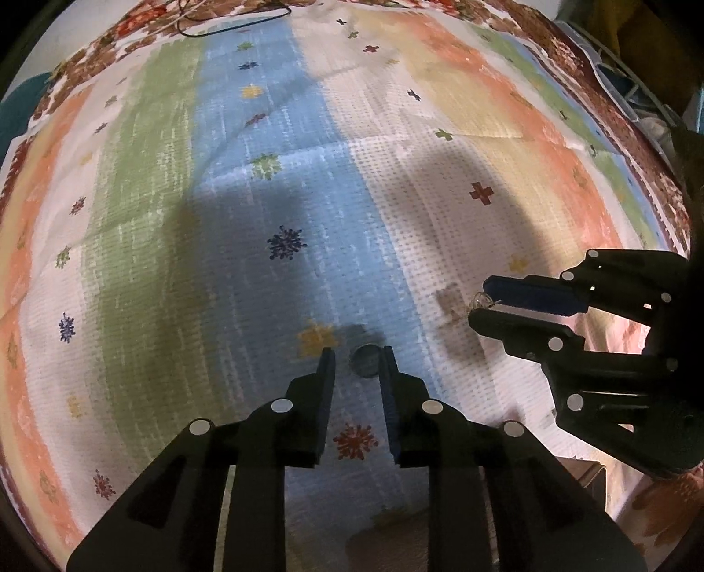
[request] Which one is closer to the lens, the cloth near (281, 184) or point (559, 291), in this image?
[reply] point (559, 291)
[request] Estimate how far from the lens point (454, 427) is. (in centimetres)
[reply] 6.5 centimetres
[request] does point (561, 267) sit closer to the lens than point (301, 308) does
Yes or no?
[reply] no
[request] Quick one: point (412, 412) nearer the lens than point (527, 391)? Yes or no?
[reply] yes
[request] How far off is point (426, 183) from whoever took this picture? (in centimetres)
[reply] 17.2 centimetres
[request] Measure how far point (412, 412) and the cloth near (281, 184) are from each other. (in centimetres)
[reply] 15.0 centimetres
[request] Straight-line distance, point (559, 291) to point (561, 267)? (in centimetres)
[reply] 9.8 centimetres
